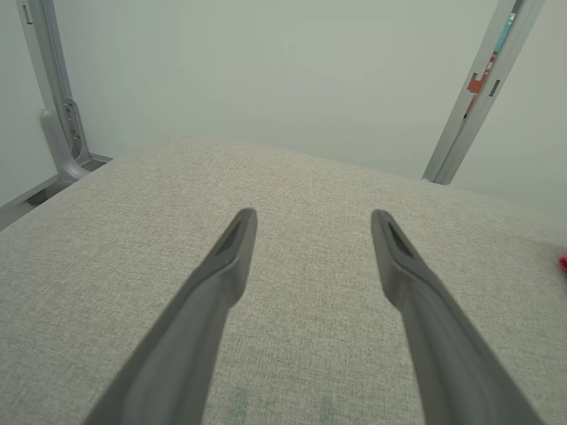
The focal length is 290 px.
- Give me the range from the camera to the point at (82,321).
Options: 0.11 m | 0.19 m | 0.33 m
- 0.19 m
- Give me the range from the camera to the point at (316,93).
Options: 0.44 m | 0.66 m
- 0.66 m
- Give me the range from the camera to the point at (463,105).
Options: 0.31 m | 0.60 m | 2.30 m | 1.17 m
- 0.60 m
- Give me the range from the camera to the point at (112,319).
Options: 0.19 m | 0.02 m | 0.05 m | 0.09 m
- 0.19 m
- Give me the range from the camera to the point at (130,101).
Options: 1.34 m | 0.78 m
- 0.78 m
